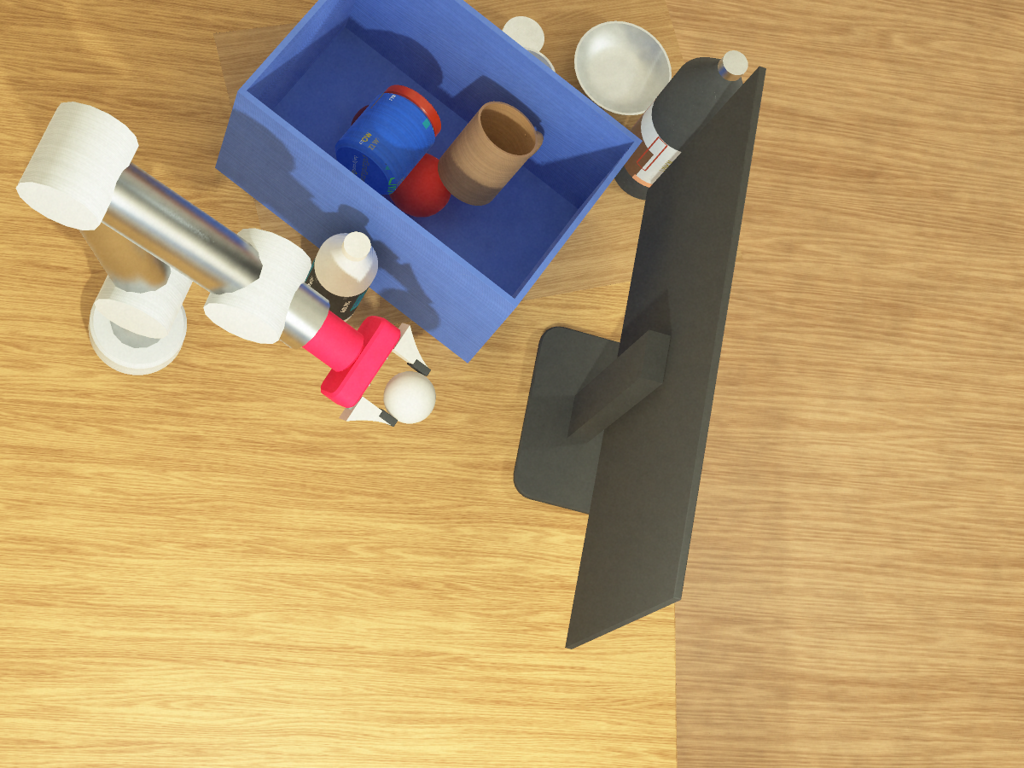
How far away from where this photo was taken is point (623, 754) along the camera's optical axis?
6.941 ft

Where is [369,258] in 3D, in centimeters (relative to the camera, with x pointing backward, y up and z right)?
(-202.6, 13.8, -15.8)

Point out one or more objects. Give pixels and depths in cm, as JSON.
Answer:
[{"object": "jar", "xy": [389, 138], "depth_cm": 207.8}, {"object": "bottle", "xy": [344, 271], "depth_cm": 201.8}]

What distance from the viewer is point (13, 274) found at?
2.08 m

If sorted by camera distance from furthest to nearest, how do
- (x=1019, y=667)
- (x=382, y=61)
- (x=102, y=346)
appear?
(x=1019, y=667), (x=382, y=61), (x=102, y=346)

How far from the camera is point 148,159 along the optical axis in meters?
2.16

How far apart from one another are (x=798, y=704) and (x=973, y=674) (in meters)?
0.32

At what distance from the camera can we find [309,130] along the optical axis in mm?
2218

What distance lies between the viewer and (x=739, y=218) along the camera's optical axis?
185.4 centimetres

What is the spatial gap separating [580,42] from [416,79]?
0.22 metres

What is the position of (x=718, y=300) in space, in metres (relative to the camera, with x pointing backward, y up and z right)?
(-1.836, 0.083, 0.207)

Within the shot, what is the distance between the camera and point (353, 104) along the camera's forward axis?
7.358ft

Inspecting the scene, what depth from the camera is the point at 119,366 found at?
205.9 centimetres

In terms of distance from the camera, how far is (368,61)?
7.427 ft

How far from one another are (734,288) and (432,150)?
0.95 m

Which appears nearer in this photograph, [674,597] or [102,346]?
[674,597]

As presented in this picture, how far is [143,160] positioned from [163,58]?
5.32 inches
